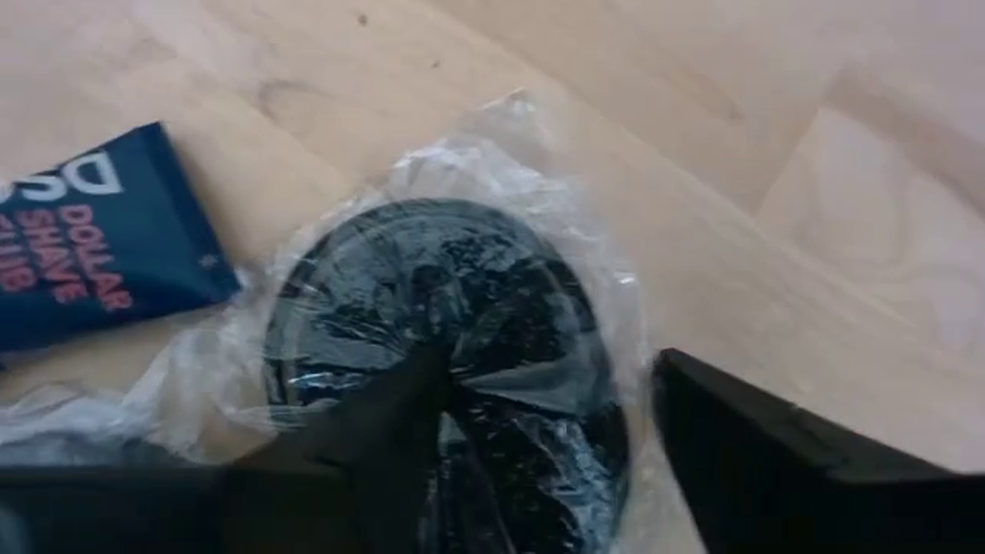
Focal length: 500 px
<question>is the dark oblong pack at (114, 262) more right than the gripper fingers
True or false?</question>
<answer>False</answer>
